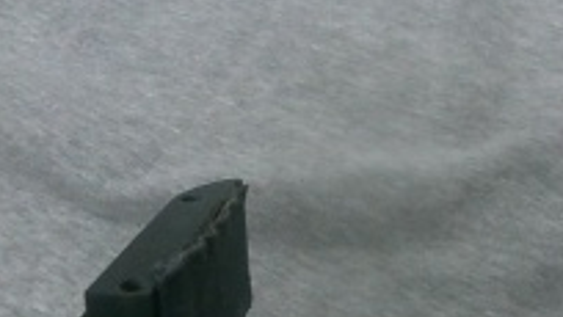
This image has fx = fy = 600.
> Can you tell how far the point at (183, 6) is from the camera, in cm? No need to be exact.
Roughly 17 cm from the viewpoint.
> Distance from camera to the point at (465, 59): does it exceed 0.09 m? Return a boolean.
true
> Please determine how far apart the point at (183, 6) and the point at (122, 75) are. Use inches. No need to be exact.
roughly 1 in
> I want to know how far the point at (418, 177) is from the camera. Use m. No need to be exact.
0.13 m, roughly.
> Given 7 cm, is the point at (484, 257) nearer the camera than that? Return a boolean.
false
